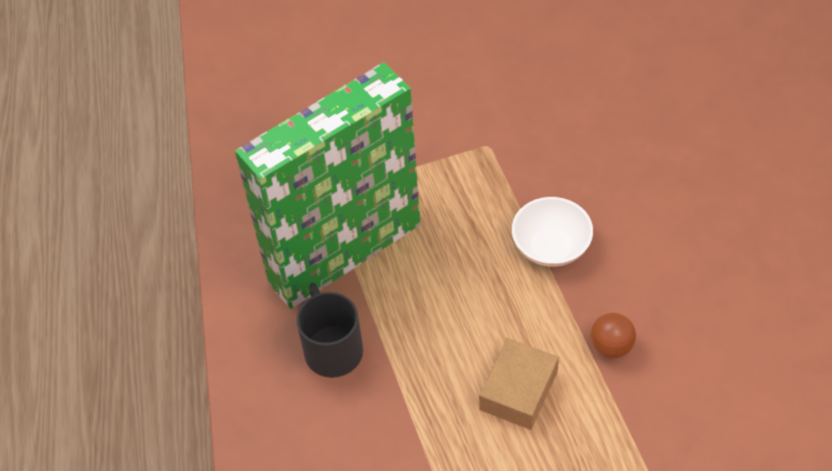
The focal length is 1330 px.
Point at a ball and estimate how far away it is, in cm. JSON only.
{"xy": [613, 335], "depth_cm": 163.4}
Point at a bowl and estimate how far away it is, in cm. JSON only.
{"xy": [551, 231], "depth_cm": 178.5}
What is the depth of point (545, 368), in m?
1.63
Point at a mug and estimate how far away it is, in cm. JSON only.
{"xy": [330, 326], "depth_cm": 171.6}
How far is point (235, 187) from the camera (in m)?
1.86
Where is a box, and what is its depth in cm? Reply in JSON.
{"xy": [333, 183], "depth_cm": 160.5}
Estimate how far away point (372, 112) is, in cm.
155.7
